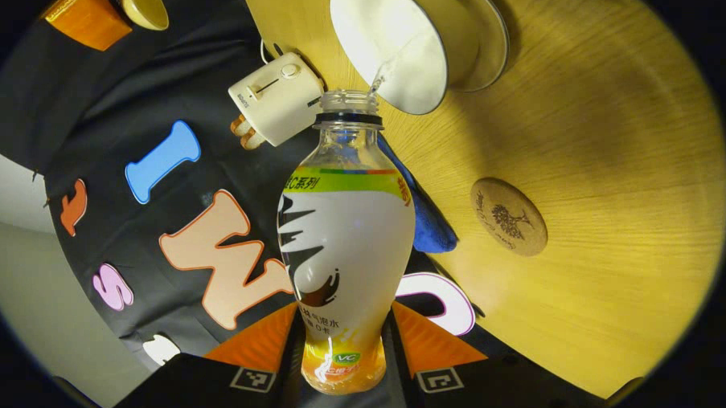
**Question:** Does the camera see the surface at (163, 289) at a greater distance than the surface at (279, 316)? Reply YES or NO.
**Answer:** YES

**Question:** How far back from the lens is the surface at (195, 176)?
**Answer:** 0.592 m

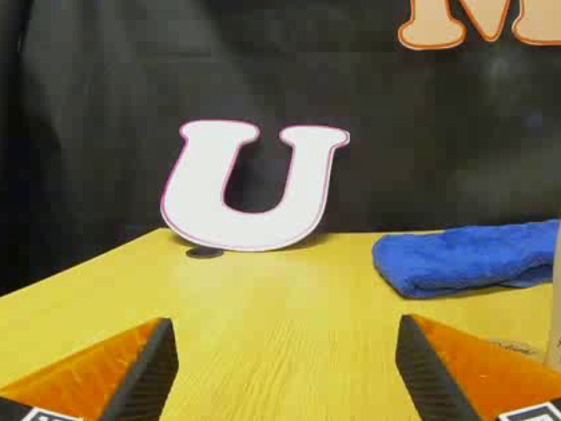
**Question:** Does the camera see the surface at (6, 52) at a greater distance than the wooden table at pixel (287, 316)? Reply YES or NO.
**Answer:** YES

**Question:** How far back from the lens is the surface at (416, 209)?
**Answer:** 0.714 m

